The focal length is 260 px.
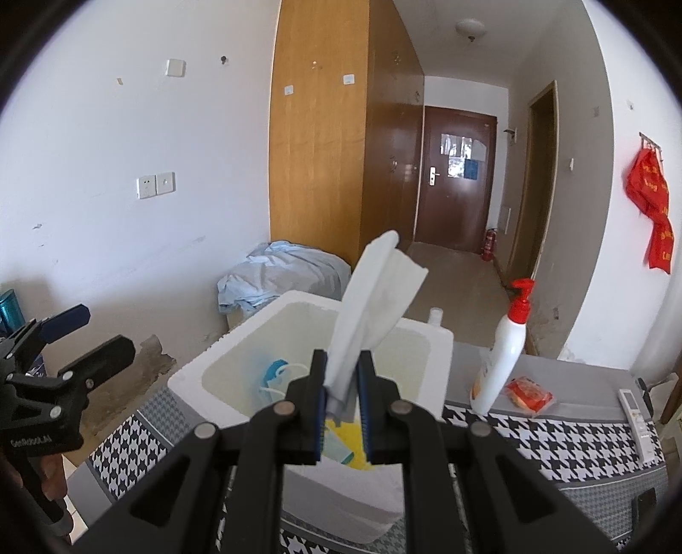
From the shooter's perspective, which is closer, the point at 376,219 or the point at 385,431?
the point at 385,431

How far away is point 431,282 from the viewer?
2.511 m

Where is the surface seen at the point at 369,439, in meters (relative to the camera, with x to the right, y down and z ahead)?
(0.008, 0.043, 0.066)

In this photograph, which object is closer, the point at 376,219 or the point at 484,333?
the point at 376,219

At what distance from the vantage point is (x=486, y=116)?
100.49 inches

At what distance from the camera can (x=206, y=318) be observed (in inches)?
48.05

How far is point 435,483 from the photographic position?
45 millimetres

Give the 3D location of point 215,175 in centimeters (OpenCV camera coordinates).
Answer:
(-60.2, -54.8, 105.9)

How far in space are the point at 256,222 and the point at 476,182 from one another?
3027 mm

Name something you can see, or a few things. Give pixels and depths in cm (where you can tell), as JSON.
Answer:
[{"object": "blue face mask", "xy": [273, 370], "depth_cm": 23.8}, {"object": "white foam box", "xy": [221, 361], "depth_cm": 18.3}, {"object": "table", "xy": [554, 439]}, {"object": "remote", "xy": [635, 415]}, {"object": "white pump bottle", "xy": [502, 361], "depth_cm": 26.7}, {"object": "orange packet", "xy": [528, 394], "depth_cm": 30.3}]

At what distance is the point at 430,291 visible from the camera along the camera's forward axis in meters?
2.326

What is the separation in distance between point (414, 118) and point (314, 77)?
5.674ft

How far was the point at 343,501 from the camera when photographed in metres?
0.103

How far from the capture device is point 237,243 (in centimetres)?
133.3

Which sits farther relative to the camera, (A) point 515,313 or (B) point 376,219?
(B) point 376,219

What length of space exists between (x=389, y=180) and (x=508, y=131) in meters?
2.172

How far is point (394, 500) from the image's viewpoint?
94 mm

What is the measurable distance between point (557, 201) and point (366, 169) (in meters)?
1.367
